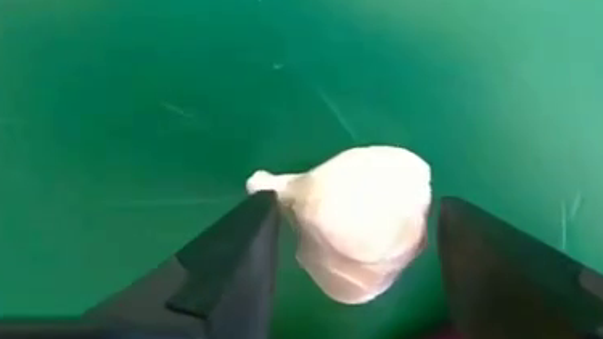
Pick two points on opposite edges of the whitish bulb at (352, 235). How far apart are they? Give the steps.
True size: about 3.0 cm
Edges: (333, 156), (368, 301)
Size in pixels = sqrt((368 - 333)^2 + (301 - 156)^2) = 149 px
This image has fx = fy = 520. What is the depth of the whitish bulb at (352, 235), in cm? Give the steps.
Depth = focal length * true size / size in pixels = 520 * 3.0 / 149 = 10.5 cm
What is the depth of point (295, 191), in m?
0.11
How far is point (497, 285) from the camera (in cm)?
8.0
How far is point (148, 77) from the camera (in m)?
0.11
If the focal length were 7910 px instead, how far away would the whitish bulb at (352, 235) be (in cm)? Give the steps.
Depth = focal length * true size / size in pixels = 7910 * 3.0 / 149 = 159.3 cm
